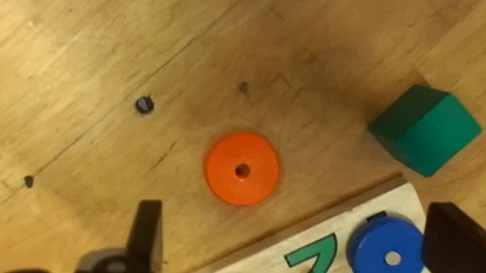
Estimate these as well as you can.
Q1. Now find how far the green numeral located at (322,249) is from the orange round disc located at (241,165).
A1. 59 mm

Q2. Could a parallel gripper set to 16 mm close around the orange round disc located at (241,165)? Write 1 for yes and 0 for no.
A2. 0

